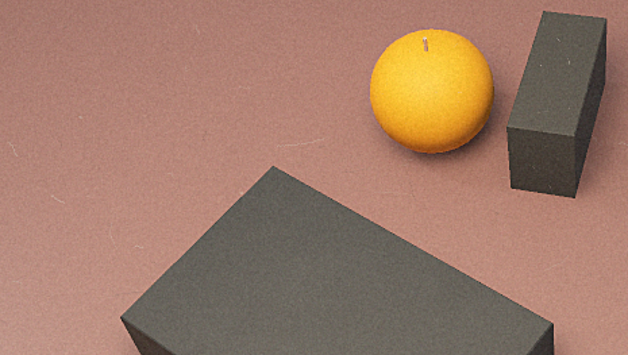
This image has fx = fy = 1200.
(1) Compared to the spot at [403, 243], how much farther from the lens is the spot at [118, 92]?
Solution: About 182 mm.
(2) Compared to the box located at [557, 104], how much farther from the lens is the spot at [14, 81]?
Solution: About 185 mm.
(3) Compared to the spot at [345, 215], how much farther from the lens is the spot at [395, 22]?
Solution: About 159 mm.
(4) How far does the camera sit from the spot at [469, 107]?
Solution: Around 734 mm.
